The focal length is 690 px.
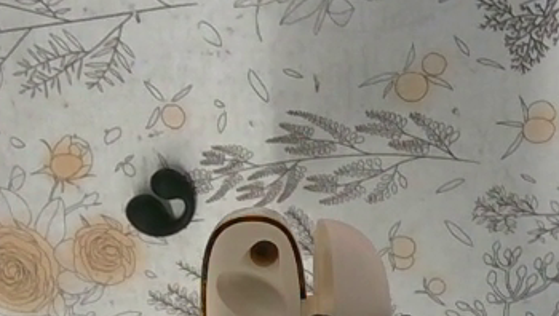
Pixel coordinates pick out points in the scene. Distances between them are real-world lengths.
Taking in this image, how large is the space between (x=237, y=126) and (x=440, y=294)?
100mm

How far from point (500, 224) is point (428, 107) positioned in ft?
0.17

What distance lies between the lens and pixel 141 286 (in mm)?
286

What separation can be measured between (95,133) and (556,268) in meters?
0.18

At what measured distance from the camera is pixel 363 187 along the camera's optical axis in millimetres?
258

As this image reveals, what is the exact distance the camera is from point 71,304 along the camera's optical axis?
0.968 feet

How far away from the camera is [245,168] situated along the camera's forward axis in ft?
0.88

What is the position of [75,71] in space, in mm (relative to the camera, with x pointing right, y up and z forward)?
(-75, 31, 274)

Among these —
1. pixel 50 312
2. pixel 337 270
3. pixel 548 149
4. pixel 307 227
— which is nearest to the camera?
pixel 337 270

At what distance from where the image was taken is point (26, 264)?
0.970 feet

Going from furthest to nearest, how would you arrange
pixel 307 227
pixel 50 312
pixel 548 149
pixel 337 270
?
pixel 50 312 > pixel 307 227 > pixel 548 149 > pixel 337 270

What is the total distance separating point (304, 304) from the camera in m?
0.15

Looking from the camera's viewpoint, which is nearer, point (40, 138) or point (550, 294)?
point (550, 294)

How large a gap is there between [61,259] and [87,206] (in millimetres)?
26

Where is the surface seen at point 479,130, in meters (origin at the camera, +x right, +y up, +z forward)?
(0.072, 0.010, 0.245)

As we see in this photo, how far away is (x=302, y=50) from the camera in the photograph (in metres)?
0.25

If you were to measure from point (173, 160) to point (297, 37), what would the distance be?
0.07 m

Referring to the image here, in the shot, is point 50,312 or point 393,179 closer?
point 393,179

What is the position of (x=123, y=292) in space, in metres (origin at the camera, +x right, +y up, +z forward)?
(-0.063, -0.056, 0.289)

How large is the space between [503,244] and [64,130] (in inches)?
6.83

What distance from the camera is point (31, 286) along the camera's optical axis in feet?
0.97

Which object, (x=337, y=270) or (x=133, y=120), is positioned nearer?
(x=337, y=270)

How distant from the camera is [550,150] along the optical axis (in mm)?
240
